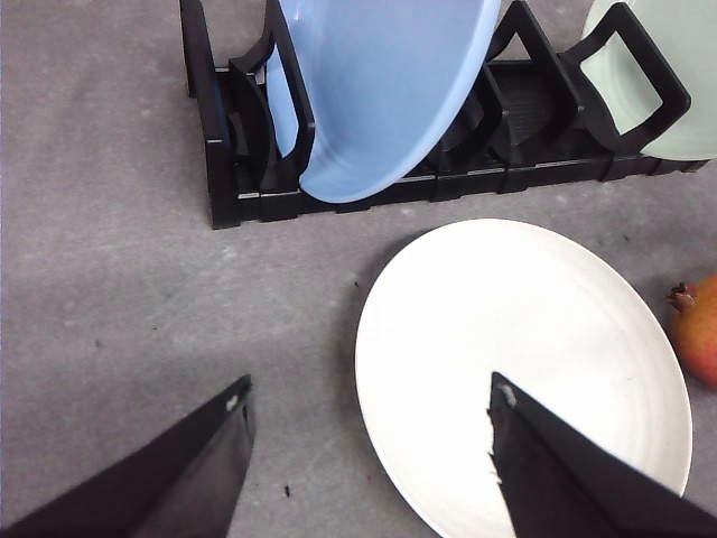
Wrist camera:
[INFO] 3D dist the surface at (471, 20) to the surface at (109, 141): 0.238 m
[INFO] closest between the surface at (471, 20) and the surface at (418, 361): The surface at (471, 20)
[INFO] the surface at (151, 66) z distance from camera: 0.362 m
